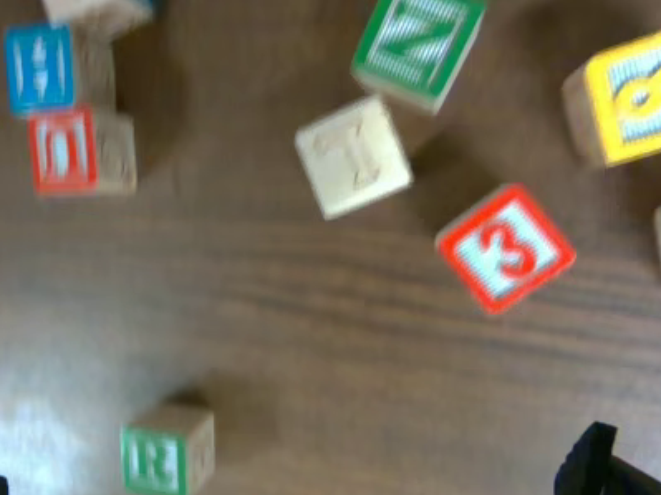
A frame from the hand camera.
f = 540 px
**Question:** Is the perpendicular distance from the blue cube at x=62, y=63 to the gripper's pointing axis greater than 1.6 inches?
**Answer:** yes

**Question:** Is the yellow-faced cube at x=650, y=93 within 3 inches of the gripper's fingertips, taking the shortest straight path?
**Answer:** no

**Question:** After the gripper moves 12 inches in its pointing direction, are the fingertips beyond the point level with the blue cube at x=62, y=63?
**Answer:** yes

